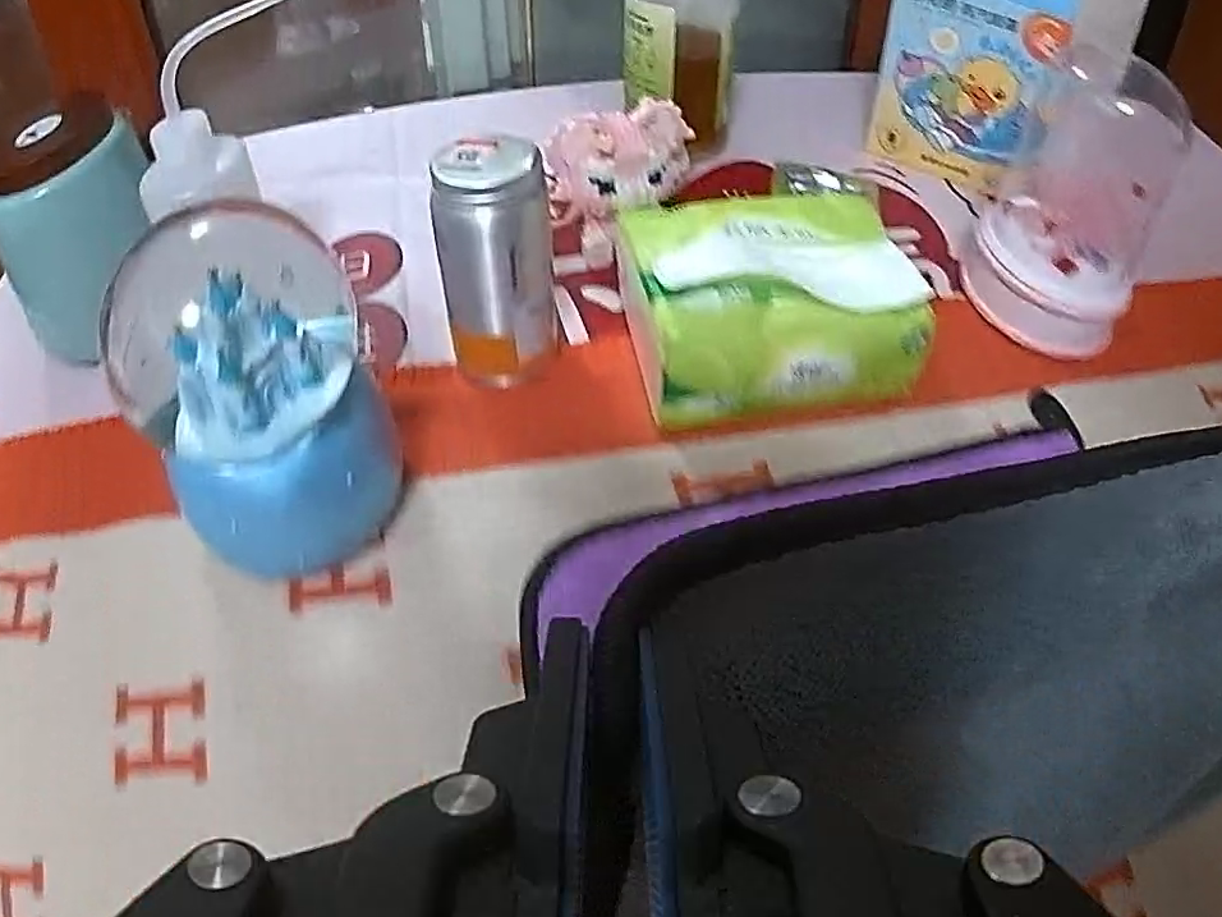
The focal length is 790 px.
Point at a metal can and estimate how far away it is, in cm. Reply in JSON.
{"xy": [491, 221], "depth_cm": 32.1}
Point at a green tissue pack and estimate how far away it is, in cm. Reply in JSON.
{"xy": [754, 302], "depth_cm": 33.0}
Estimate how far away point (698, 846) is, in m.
0.074
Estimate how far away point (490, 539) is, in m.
0.334
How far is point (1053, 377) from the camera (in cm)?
39.4
